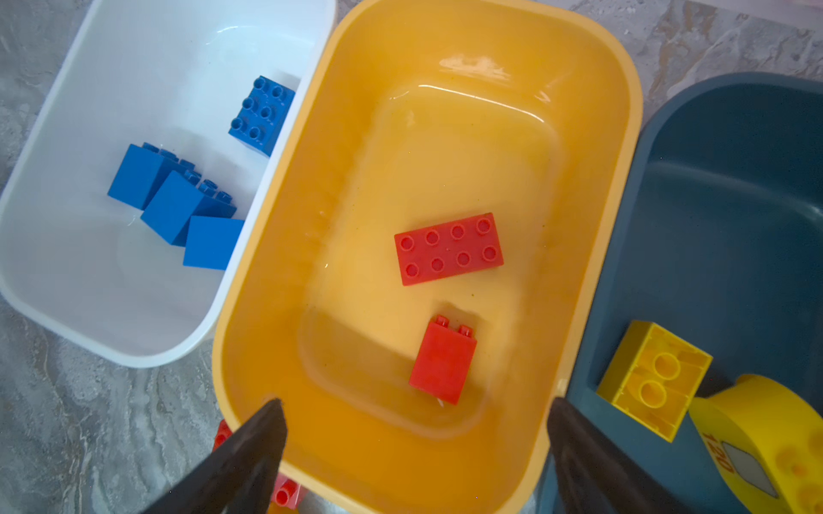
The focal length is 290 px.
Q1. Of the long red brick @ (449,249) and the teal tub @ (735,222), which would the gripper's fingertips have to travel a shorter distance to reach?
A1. long red brick

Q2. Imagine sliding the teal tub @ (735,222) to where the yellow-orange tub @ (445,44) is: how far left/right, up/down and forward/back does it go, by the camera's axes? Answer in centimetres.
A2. 17.9 to the left; 10.4 up; 0.2 forward

